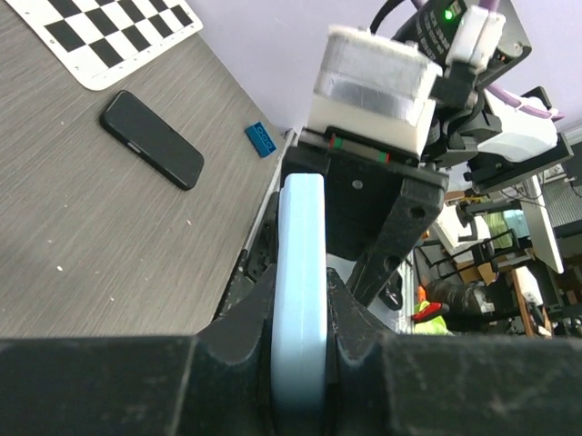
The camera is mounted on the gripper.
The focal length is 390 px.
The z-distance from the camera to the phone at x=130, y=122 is 52 cm.
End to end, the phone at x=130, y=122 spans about 15 cm.
